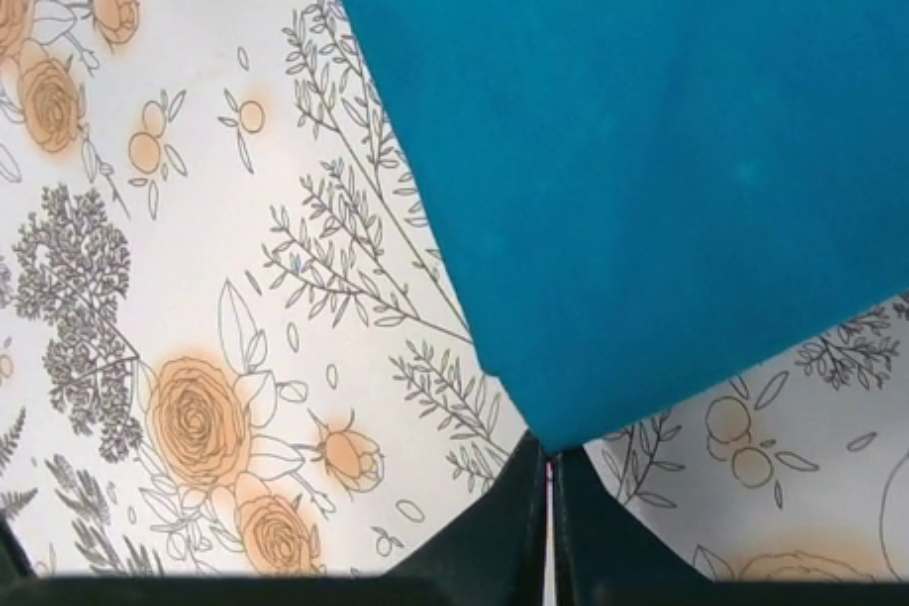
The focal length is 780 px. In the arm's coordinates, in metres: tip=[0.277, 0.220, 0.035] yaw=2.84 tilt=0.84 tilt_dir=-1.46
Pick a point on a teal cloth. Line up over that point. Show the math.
Teal cloth: pixel (707, 103)
Going straight down, the gripper lands at: (589, 424)
Gap right in the image ≈ 0.025 m
Gap up in the image ≈ 0.063 m
Image right, in the arm's axes = (cos(yaw), sin(yaw)) = (cos(2.84), sin(2.84)) = (-0.955, 0.297)
Image up, in the arm's axes = (-sin(yaw), cos(yaw)) = (-0.297, -0.955)
Move = gap right · image right + gap up · image up = 0.025 · (-0.955, 0.297) + 0.063 · (-0.297, -0.955) = (-0.043, -0.053) m
Goal = tip + move = (0.277, 0.220) + (-0.043, -0.053) = (0.234, 0.167) m
Length of the move = √((-0.043)² + (-0.053)²) = 0.068 m
Lined up before the move (within 0.02 m)? 0.068 ≥ 0.02, so no
